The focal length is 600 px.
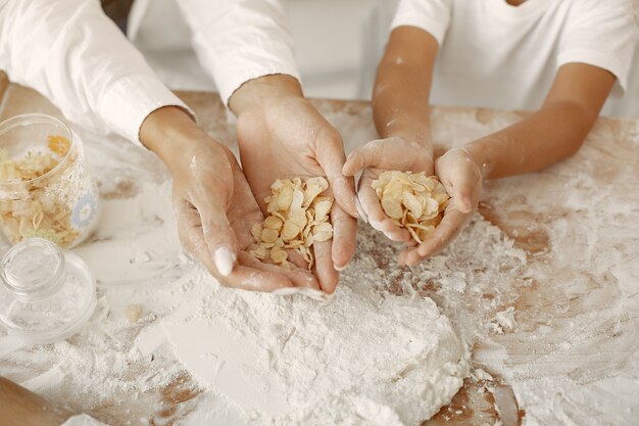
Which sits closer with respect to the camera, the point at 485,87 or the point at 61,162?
the point at 61,162

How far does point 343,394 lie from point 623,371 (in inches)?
15.1

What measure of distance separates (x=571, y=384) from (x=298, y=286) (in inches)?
15.2

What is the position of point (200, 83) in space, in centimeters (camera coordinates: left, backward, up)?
(28, -145, 31)

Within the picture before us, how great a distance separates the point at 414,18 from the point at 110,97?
23.1 inches

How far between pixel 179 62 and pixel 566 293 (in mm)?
984

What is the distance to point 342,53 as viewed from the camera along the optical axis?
7.57ft

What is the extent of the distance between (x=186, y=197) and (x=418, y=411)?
0.44m

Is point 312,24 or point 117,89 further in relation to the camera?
point 312,24

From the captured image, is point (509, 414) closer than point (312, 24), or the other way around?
point (509, 414)

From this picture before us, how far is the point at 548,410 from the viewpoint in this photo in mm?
784

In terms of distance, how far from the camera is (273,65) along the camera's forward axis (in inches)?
42.5

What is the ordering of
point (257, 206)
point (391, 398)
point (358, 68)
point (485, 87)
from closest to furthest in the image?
point (391, 398) < point (257, 206) < point (485, 87) < point (358, 68)

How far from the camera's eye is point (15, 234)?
2.98ft

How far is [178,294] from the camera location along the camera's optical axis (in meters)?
0.90

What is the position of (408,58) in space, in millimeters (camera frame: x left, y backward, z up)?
(-171, -1157, 295)

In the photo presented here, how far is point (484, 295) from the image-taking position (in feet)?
2.95

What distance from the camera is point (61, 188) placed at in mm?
884

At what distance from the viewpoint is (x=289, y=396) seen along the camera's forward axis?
0.78m

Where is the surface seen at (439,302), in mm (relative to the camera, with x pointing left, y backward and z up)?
(-176, -887, -132)

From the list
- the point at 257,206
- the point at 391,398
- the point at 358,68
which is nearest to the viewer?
the point at 391,398

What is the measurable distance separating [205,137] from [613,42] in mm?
754

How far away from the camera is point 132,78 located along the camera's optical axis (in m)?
1.02
